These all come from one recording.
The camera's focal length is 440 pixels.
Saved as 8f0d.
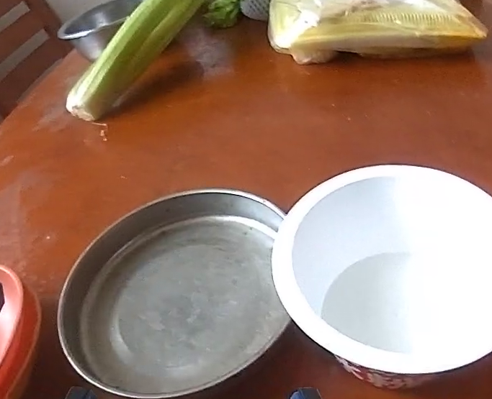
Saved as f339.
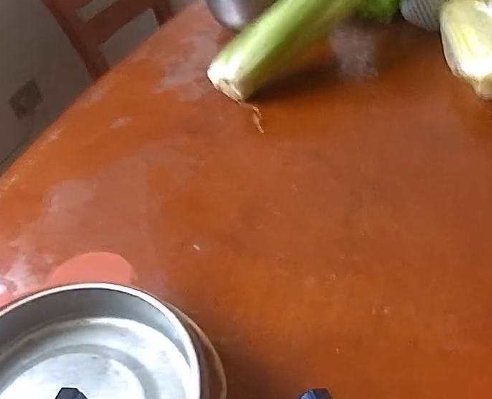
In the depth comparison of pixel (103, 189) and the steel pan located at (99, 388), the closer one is the steel pan located at (99, 388).
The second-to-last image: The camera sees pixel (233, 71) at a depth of 447 mm.
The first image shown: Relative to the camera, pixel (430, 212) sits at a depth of 203 mm.
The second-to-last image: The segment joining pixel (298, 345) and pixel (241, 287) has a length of 48 mm.
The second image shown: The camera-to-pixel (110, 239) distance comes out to 278 mm.
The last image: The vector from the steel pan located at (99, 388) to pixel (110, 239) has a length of 127 mm.
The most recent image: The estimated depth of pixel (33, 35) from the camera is 1114 mm.
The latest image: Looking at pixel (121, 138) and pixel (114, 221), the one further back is pixel (121, 138).
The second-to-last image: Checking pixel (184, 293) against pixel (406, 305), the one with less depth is pixel (406, 305).
